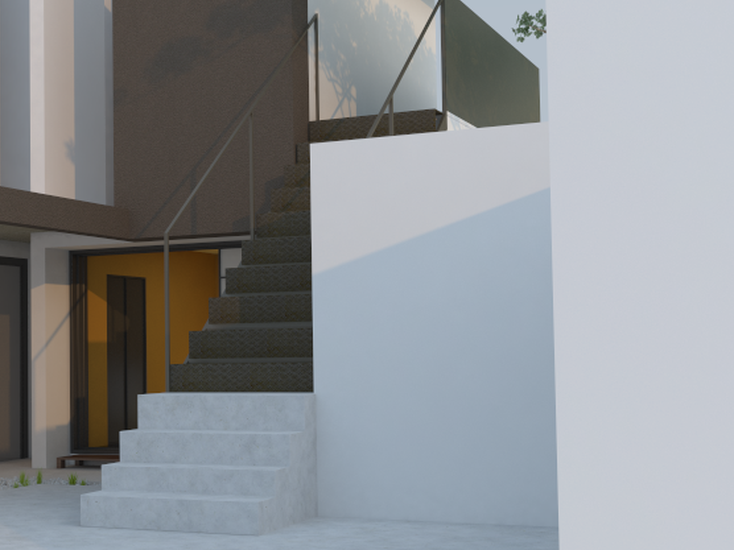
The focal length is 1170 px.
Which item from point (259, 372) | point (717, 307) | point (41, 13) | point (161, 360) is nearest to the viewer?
point (717, 307)

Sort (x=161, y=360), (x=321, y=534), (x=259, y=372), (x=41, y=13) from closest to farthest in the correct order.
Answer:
(x=321, y=534), (x=259, y=372), (x=41, y=13), (x=161, y=360)

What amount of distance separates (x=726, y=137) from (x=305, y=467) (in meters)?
4.87

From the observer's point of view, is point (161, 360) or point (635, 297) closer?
point (635, 297)

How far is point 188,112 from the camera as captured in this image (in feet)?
32.5

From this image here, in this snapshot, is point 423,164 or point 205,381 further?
point 205,381

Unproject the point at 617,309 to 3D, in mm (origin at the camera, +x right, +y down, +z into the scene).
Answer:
(497, 69, 2323)

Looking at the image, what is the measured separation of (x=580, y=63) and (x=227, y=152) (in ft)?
24.8

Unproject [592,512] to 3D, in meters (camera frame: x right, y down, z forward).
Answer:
(0.45, 0.47, 2.32)

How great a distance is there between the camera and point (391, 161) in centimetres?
687

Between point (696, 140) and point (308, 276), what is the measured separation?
5886 millimetres

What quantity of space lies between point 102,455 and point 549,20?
908 centimetres

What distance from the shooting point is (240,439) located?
6.75 m

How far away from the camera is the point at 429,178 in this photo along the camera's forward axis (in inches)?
267

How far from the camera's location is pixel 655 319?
229cm

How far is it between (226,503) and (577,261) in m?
4.33

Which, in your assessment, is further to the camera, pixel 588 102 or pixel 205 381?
pixel 205 381

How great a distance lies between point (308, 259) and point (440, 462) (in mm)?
2226

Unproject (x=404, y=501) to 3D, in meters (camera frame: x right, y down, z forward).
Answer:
(0.22, 1.32, 6.73)

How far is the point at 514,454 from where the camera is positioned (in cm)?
650

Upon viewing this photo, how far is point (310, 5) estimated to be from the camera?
32.6 feet

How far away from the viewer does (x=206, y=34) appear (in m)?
9.87

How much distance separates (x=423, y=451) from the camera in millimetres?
6704
